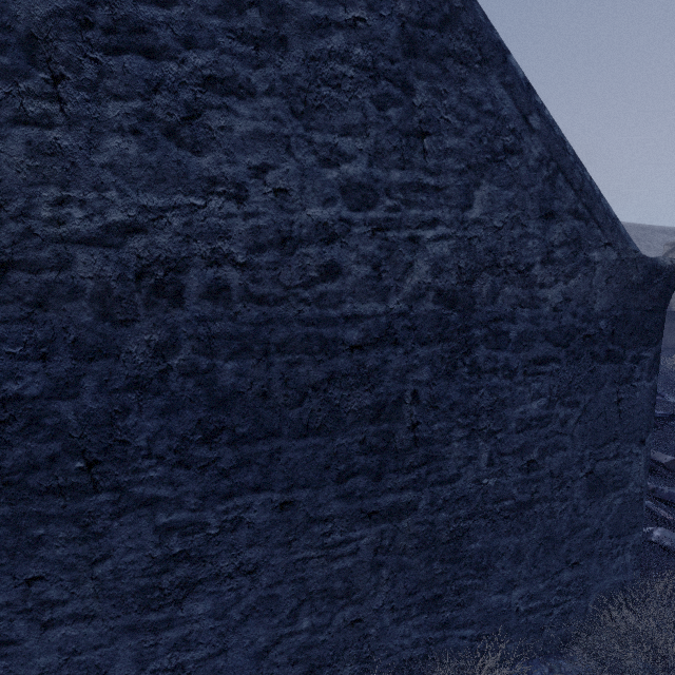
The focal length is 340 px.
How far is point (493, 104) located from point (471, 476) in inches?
100

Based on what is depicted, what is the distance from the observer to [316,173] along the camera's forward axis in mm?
1930

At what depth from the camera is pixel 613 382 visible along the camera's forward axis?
279 centimetres

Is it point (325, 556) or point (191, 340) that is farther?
point (325, 556)

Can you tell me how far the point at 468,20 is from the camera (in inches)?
82.1

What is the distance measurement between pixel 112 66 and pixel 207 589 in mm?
2852

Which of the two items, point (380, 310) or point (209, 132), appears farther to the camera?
point (380, 310)

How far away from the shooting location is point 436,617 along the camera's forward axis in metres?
2.49

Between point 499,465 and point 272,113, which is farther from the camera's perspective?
point 499,465

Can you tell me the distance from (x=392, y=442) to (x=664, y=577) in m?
3.31

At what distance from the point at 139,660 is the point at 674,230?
143 ft

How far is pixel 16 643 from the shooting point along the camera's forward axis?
178 centimetres

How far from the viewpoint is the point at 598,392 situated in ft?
9.03

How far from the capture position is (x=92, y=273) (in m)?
1.69

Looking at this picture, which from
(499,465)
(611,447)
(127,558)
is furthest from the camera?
(611,447)

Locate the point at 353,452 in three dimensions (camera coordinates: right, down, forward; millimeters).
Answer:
(107, 754, 2203)

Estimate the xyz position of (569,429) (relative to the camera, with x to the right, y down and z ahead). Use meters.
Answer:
(1.86, 0.74, 2.71)

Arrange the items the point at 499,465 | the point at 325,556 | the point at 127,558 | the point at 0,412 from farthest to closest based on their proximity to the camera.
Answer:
1. the point at 499,465
2. the point at 325,556
3. the point at 127,558
4. the point at 0,412

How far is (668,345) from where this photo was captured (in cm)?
1566

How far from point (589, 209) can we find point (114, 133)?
3075 mm

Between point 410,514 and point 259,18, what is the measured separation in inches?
123

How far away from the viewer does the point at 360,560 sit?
7.55 ft

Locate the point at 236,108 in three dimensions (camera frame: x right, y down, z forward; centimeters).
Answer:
(-53, -121, 178)
